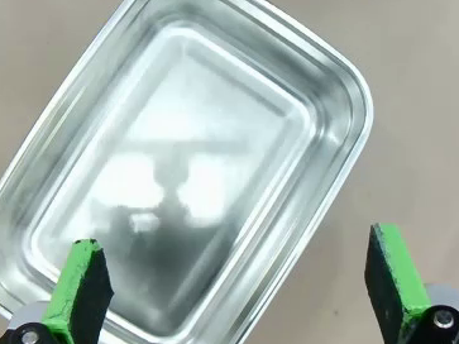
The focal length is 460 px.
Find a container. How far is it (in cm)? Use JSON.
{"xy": [199, 139], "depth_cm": 25.1}
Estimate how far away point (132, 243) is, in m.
0.241
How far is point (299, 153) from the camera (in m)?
0.257
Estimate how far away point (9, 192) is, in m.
0.202
